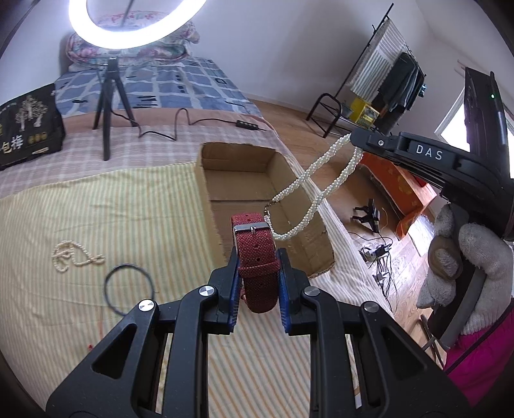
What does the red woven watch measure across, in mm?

20 mm

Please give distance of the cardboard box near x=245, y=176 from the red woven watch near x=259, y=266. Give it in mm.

321 mm

